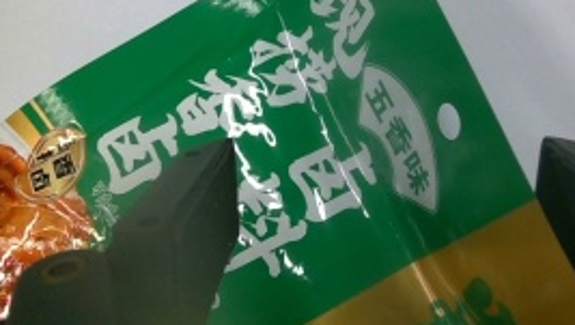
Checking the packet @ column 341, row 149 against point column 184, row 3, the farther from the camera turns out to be point column 184, row 3.
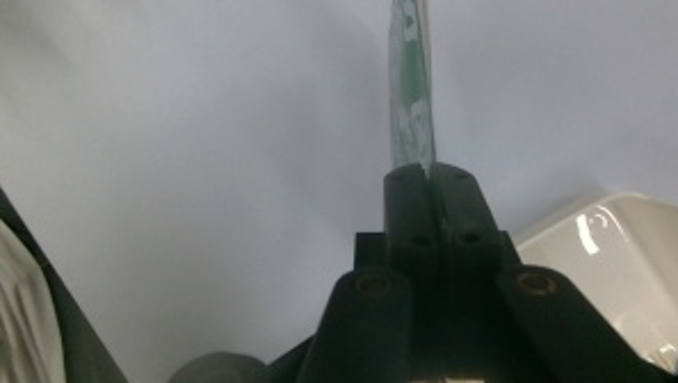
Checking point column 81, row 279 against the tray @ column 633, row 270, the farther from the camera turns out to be point column 81, row 279.
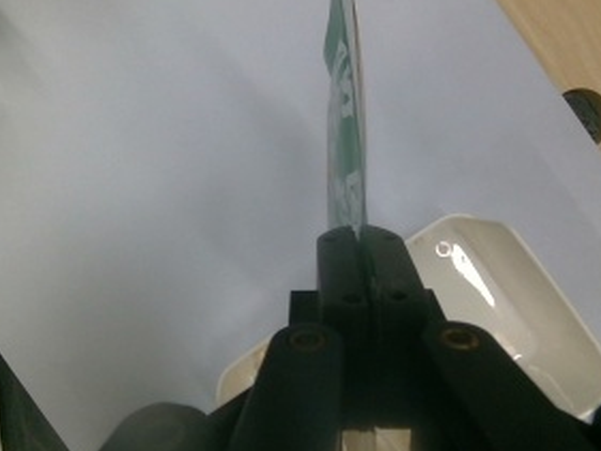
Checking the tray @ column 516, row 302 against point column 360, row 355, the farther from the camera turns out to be the tray @ column 516, row 302.
